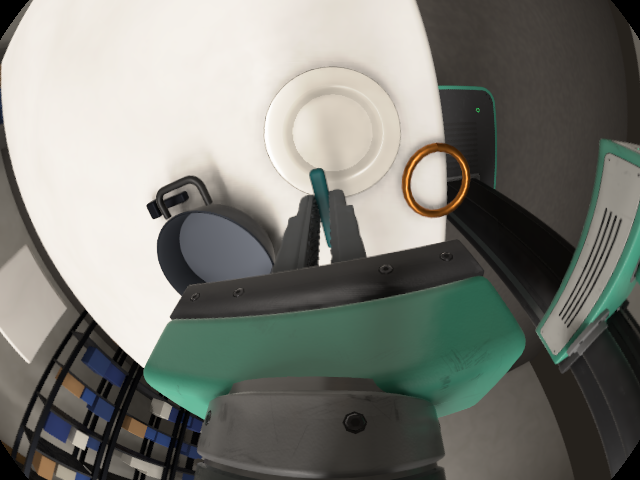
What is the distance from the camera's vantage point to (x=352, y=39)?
6.95 inches

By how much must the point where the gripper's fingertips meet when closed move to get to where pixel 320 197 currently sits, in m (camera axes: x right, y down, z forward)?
(-0.003, -0.005, -0.008)

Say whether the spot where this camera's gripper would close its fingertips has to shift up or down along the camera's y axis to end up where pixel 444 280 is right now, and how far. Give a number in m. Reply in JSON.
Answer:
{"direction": "down", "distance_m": 0.039}

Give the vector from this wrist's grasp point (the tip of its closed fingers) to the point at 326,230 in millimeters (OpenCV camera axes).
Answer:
(2, 20, 7)

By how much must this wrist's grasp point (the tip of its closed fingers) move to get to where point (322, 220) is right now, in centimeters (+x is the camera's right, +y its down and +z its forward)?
(-0.2, 1.2, 0.3)

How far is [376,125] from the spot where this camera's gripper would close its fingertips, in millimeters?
119

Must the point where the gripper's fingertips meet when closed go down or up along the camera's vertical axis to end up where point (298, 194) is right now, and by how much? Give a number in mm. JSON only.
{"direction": "up", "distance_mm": 28}

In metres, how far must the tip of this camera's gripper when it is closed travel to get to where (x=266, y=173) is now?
0.114

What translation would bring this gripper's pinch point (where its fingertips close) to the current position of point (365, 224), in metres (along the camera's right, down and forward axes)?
(0.056, 0.007, 0.112)

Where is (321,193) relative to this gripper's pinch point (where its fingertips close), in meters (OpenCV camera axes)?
(-0.003, -0.008, -0.010)

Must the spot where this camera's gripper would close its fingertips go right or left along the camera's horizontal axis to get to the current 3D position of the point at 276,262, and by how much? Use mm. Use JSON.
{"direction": "left", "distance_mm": 24}

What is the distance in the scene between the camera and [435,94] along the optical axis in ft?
0.675

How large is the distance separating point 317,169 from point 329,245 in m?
0.067

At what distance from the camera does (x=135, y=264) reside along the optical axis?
1.106ft

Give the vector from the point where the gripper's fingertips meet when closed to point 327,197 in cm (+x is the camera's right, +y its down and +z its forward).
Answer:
(0.2, -0.6, -0.8)

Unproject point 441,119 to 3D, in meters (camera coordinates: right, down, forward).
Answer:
(0.149, -0.148, 0.224)

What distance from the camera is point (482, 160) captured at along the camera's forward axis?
2.379 ft

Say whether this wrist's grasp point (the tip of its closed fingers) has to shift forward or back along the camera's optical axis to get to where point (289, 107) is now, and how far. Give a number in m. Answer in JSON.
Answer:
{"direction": "forward", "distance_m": 0.025}
